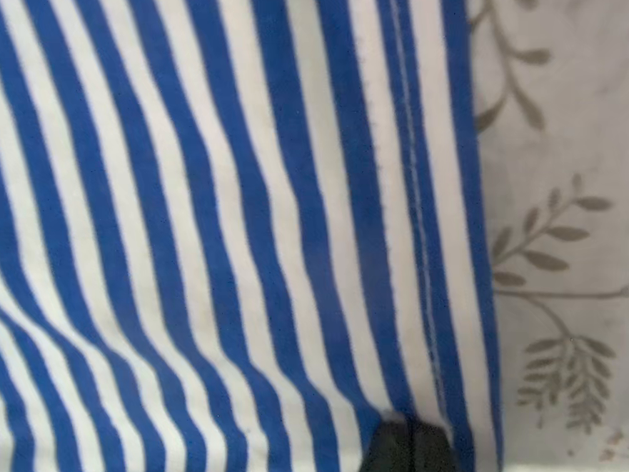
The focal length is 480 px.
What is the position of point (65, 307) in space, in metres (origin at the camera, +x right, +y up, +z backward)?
(-0.046, -0.012, -0.106)

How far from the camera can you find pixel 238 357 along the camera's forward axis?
102 millimetres

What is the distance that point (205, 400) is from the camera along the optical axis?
0.110 meters

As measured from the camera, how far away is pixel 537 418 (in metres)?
0.092

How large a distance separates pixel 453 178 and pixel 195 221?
0.046 meters

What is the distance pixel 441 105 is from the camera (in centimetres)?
7.2

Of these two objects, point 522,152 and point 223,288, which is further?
point 223,288

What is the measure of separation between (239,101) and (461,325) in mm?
53

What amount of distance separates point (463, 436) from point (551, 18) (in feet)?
0.245

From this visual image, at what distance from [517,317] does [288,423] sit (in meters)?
0.052

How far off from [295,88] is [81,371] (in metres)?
0.074

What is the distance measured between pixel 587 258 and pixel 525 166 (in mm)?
19

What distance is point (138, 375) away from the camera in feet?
0.362

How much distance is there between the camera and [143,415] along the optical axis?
11.6 centimetres

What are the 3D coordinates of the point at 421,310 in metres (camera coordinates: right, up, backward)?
(0.020, -0.012, -0.087)

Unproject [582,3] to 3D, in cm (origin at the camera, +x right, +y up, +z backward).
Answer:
(3.9, 3.2, -6.1)

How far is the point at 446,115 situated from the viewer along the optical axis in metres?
0.072

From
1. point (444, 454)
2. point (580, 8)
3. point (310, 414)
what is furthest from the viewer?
point (310, 414)

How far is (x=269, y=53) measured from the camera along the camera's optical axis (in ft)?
0.247

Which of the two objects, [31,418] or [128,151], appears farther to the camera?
[31,418]

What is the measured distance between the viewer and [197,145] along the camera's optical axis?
0.085 metres

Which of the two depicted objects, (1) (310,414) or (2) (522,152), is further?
(1) (310,414)

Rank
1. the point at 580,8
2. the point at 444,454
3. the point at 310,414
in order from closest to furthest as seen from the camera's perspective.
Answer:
the point at 580,8 → the point at 444,454 → the point at 310,414
